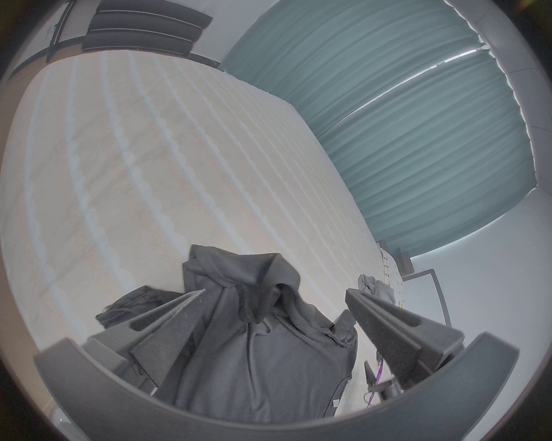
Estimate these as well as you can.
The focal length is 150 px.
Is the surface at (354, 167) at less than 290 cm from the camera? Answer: Yes.
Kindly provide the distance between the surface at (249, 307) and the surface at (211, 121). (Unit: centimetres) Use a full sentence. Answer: distance from the surface at (249, 307) to the surface at (211, 121) is roughly 37.7 cm
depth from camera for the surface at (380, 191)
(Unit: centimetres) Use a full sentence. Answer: The depth of the surface at (380, 191) is 128.5 cm.
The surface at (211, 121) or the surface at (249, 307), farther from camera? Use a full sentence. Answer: Out of the surface at (211, 121) and the surface at (249, 307), the one further from the camera is the surface at (211, 121).
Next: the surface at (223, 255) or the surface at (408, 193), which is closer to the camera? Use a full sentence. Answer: Checking the surface at (223, 255) against the surface at (408, 193), the one with less depth is the surface at (223, 255).
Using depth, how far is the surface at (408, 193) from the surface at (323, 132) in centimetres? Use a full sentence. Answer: The real-world distance between the surface at (408, 193) and the surface at (323, 132) is approximately 102.8 cm.
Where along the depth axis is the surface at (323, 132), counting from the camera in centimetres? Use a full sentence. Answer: Judging by eye, the surface at (323, 132) is 130.1 cm from the camera.
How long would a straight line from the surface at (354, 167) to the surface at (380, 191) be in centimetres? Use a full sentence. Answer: The straight-line distance between the surface at (354, 167) and the surface at (380, 191) is 34.7 cm.
